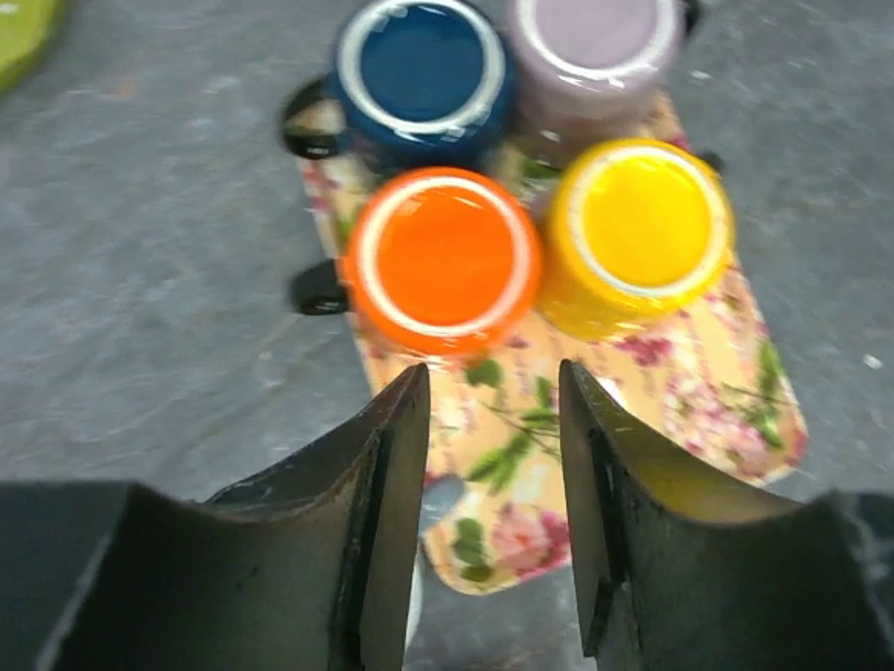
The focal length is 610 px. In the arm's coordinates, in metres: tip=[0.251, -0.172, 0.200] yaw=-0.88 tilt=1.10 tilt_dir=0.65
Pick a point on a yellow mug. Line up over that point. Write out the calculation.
Yellow mug: at (637, 225)
Going straight down, the gripper lands at: (473, 413)
Error right in the image ≈ 0.069 m
Error up in the image ≈ 0.078 m
Image right, in the arm's axes = (cos(yaw), sin(yaw)) = (cos(-0.88), sin(-0.88)) = (0.637, -0.771)
Image up, in the arm's axes = (-sin(yaw), cos(yaw)) = (0.771, 0.637)
Move = error right × image right + error up × image up = 0.069 × (0.637, -0.771) + 0.078 × (0.771, 0.637) = (0.104, -0.004) m
New position = tip + move = (0.251, -0.172) + (0.104, -0.004) = (0.355, -0.176) m
Distance to move = √(0.104² + (-0.004)²) = 0.104 m
Lined up to begin with (within 0.02 m)? 0.104 ≥ 0.02, so no
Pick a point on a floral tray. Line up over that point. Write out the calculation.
Floral tray: at (702, 377)
Going straight down, the gripper lands at: (473, 413)
Error right in the image ≈ 0.129 m
Error up in the image ≈ 0.019 m
Image right, in the arm's axes = (cos(yaw), sin(yaw)) = (cos(-0.88), sin(-0.88)) = (0.637, -0.771)
Image up, in the arm's axes = (-sin(yaw), cos(yaw)) = (0.771, 0.637)
Move = error right × image right + error up × image up = 0.129 × (0.637, -0.771) + 0.019 × (0.771, 0.637) = (0.097, -0.087) m
New position = tip + move = (0.251, -0.172) + (0.097, -0.087) = (0.348, -0.259) m
Distance to move = √(0.097² + (-0.087)²) = 0.130 m
Lined up to begin with (within 0.02 m)? 0.130 ≥ 0.02, so no
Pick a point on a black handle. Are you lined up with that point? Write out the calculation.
Black handle: at (693, 5)
Going straight down, the gripper lands at: (473, 413)
Error right in the image ≈ 0.117 m
Error up in the image ≈ 0.216 m
Image right, in the arm's axes = (cos(yaw), sin(yaw)) = (cos(-0.88), sin(-0.88)) = (0.637, -0.771)
Image up, in the arm's axes = (-sin(yaw), cos(yaw)) = (0.771, 0.637)
Move = error right × image right + error up × image up = 0.117 × (0.637, -0.771) + 0.216 × (0.771, 0.637) = (0.241, 0.047) m
New position = tip + move = (0.251, -0.172) + (0.241, 0.047) = (0.492, -0.125) m
Distance to move = √(0.241² + 0.047²) = 0.246 m
Lined up (within 0.02 m)? 0.246 ≥ 0.02, so no
